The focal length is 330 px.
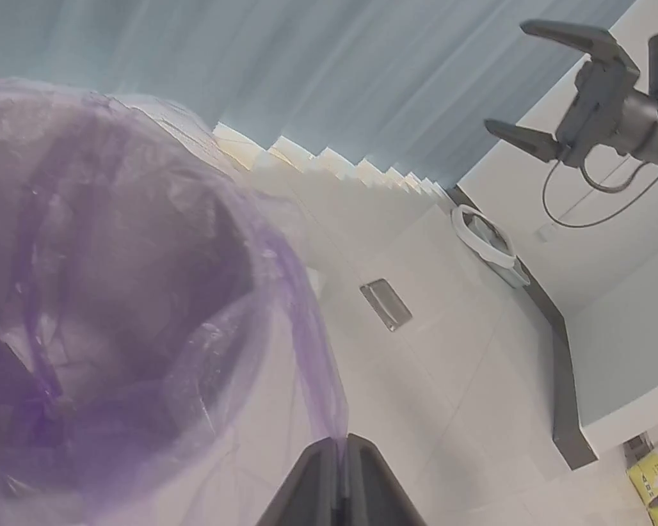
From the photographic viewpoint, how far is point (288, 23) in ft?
1.912

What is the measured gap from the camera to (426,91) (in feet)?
3.178

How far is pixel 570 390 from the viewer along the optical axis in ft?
3.167

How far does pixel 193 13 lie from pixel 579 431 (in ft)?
4.453

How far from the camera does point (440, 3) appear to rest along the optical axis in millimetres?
672

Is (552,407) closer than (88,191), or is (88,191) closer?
(88,191)

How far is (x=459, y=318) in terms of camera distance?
911 mm

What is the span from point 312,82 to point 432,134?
2.432 feet

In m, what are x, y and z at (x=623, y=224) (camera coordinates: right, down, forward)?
(1.601, -0.223, 1.420)

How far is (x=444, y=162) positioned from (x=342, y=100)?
956mm

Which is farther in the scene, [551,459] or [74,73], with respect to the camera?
[551,459]

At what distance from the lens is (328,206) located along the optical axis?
85.4 cm

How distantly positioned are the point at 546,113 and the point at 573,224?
647 millimetres

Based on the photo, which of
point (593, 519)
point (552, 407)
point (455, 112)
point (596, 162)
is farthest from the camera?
point (596, 162)

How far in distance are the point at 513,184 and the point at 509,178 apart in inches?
1.75

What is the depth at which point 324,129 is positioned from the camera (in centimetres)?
89.2

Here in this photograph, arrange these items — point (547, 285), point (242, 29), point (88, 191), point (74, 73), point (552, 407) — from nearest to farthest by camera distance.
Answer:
point (88, 191) < point (74, 73) < point (242, 29) < point (552, 407) < point (547, 285)

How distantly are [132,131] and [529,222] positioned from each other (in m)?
2.086

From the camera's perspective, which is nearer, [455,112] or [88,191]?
[88,191]

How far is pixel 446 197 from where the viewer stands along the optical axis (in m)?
1.952

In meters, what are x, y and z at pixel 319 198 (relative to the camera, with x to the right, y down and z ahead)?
(-0.025, -0.167, 0.850)

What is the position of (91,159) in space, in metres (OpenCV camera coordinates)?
(-0.147, -0.065, 0.174)

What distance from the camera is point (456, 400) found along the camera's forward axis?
629 millimetres
